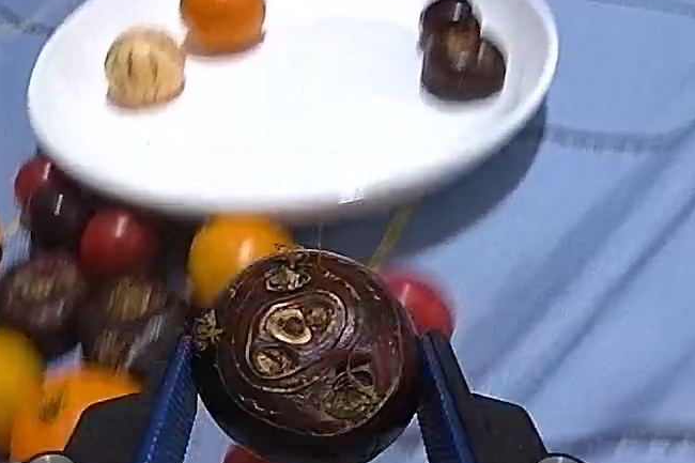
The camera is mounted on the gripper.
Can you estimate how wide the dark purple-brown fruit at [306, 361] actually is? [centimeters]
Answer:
Around 4.0 centimeters across.
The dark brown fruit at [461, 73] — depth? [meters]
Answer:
I'd estimate 0.284 meters.
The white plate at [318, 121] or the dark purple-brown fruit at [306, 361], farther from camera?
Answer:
The farther one is the white plate.
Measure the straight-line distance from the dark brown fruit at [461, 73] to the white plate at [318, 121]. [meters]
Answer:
roughly 0.068 meters
